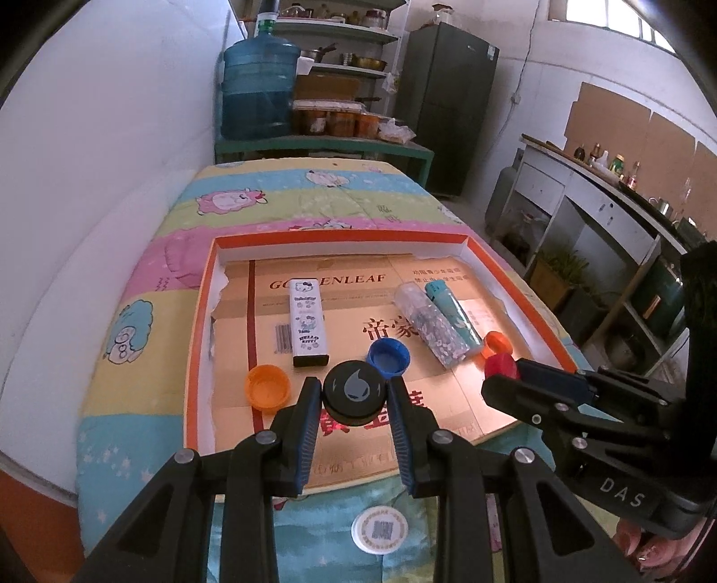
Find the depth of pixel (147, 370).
6 inches

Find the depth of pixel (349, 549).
4 inches

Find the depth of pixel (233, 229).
12 inches

